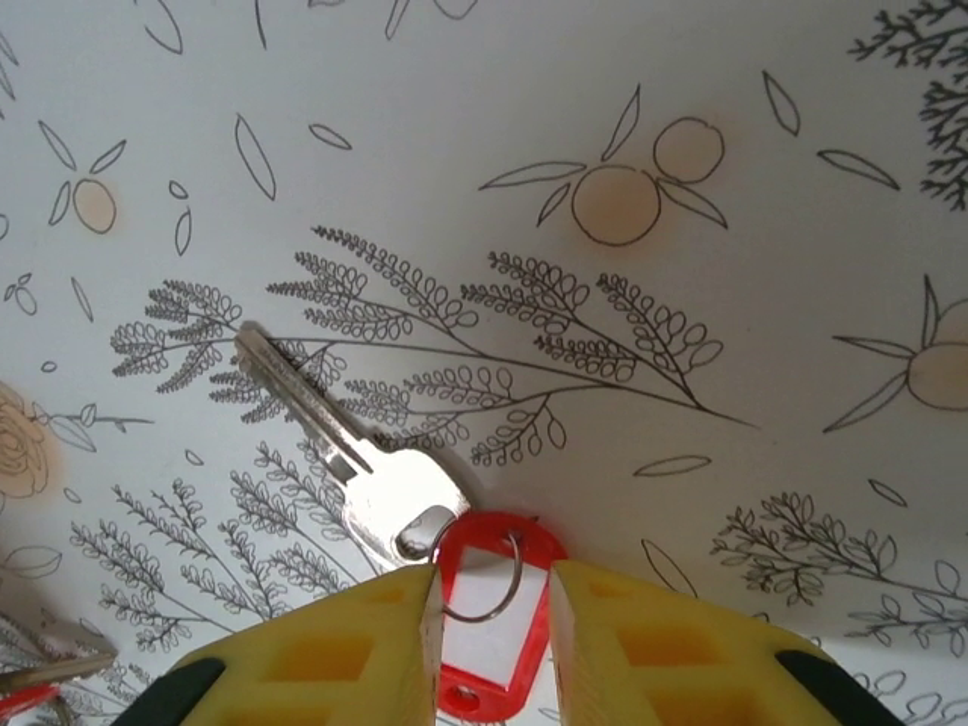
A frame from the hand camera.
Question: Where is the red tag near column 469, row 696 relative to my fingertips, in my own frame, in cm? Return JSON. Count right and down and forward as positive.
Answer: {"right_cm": -0.5, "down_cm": 3.3, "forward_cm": 0.5}

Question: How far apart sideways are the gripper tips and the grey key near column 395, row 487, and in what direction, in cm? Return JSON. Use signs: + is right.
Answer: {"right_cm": -1.7}

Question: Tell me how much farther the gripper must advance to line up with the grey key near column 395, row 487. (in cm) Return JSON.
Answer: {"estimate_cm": 1.4}

